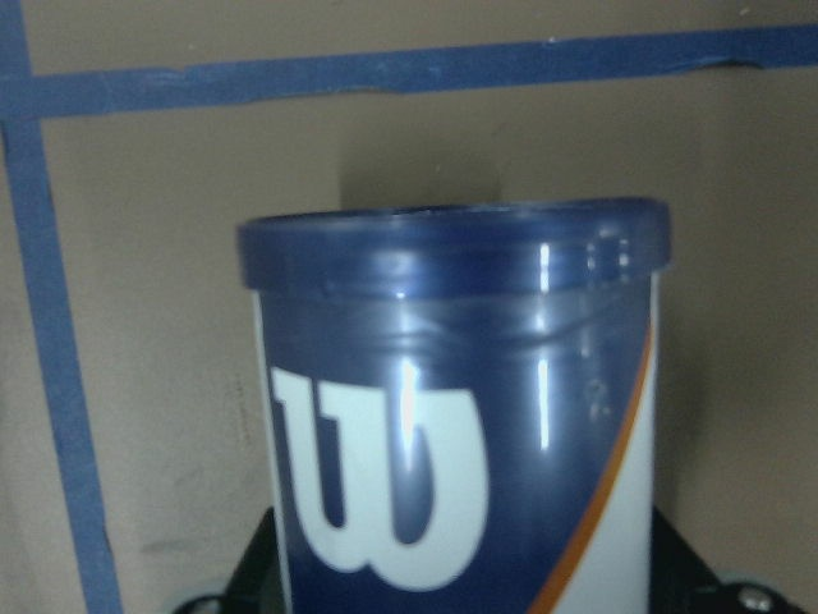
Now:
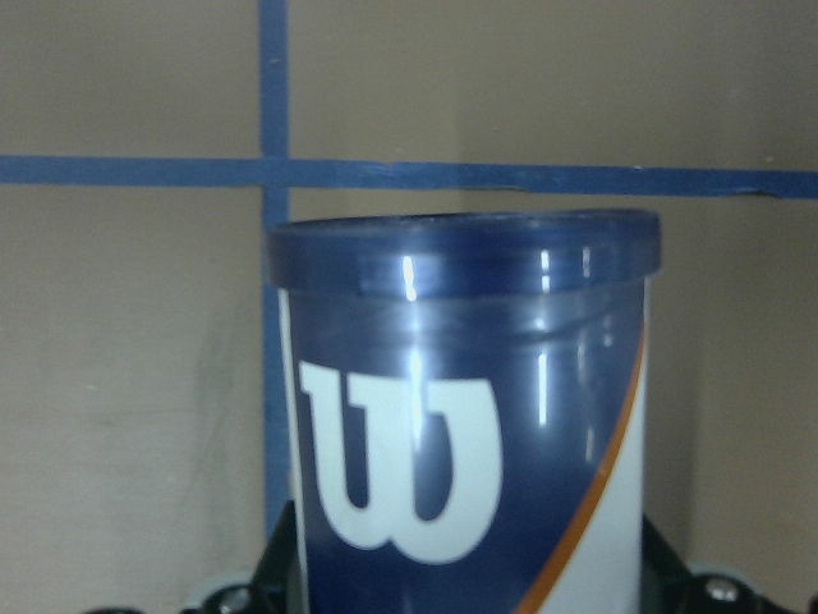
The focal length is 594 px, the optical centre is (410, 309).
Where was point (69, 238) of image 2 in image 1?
out of view
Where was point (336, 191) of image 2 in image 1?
[110, 118]
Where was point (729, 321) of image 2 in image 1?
[700, 256]
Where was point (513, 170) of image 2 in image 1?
[367, 62]
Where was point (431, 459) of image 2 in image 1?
moved
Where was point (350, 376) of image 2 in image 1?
moved
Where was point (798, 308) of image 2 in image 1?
[797, 229]
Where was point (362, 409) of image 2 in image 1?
moved
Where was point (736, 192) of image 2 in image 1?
[700, 66]
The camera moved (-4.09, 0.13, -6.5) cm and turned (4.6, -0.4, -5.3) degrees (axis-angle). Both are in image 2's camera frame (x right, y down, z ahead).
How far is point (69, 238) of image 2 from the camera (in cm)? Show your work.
Match in image 1: out of view, so can't triangulate
Depth by eye ≈ 21.2 cm
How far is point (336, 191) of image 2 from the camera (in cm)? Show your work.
Match in image 1: (110, 118)
Lens distortion: small
Without the rotation = (110, 118) rotated by (-4.6, 0.4, 5.3) degrees = (138, 144)
Shift in x = 138 - 336 = -198 px
Pixels from centre = 138 - 410 = -272 px
Depth = (focal length · move right - pixels from centre · move ahead) / shift = (594 · (-4.09) - (-272) · (-6.5)) / (-198) = (-2429.46 - 1768) / (-198) = -4197.46 / (-198) = 21.2 cm
